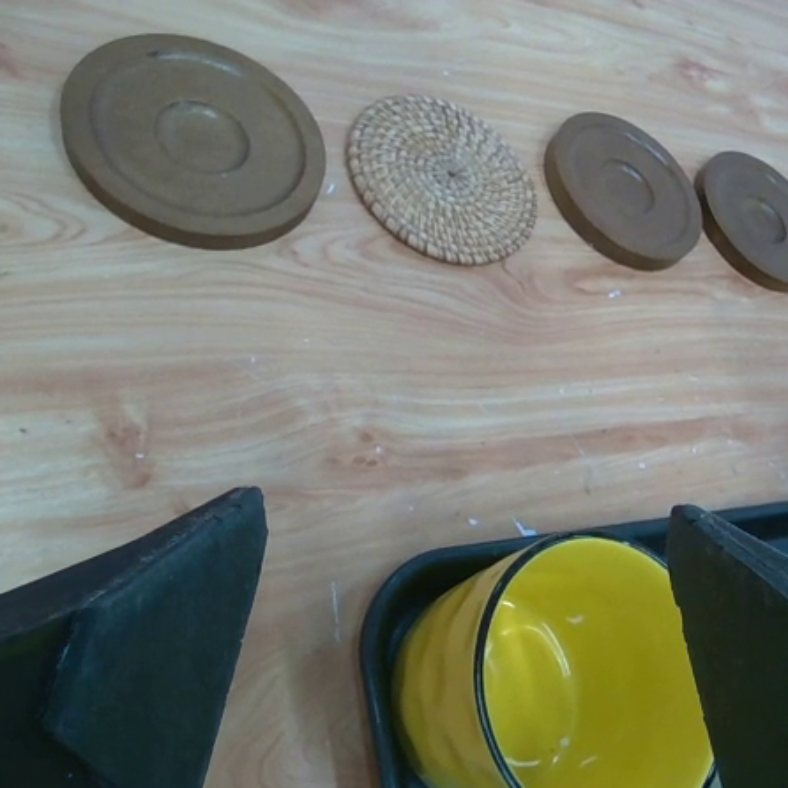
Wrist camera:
**Question:** lateral delta fingertips to the yellow cup
(A) left: 3.3 centimeters (B) right: 3.3 centimeters
**Answer:** B

**Question:** Determine whether the brown coaster at (186, 136) is within 10 centimeters of the end-effector fingertips.
(A) Yes (B) No
**Answer:** B

**Question:** How far should the hand move laterally to line up with the tan woven coaster at (439, 177) (cm)?
**Answer:** Left: 1.9 centimeters.

